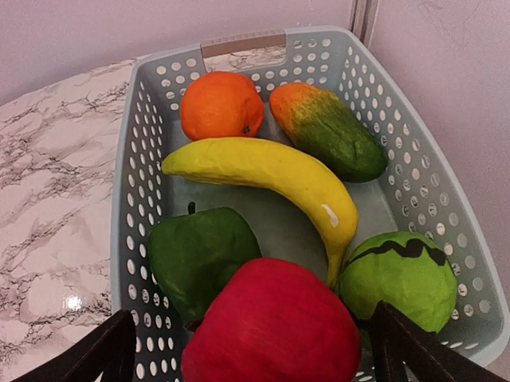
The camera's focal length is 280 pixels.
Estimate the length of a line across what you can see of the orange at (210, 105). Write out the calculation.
Actual size ~ 6.9 cm
Endpoints: (181, 107), (262, 102)
Size in the image = sqrt((262 - 181)**2 + (107 - 102)**2) = 81 px
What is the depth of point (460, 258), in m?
0.134
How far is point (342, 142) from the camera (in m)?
0.197
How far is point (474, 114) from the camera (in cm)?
19.7
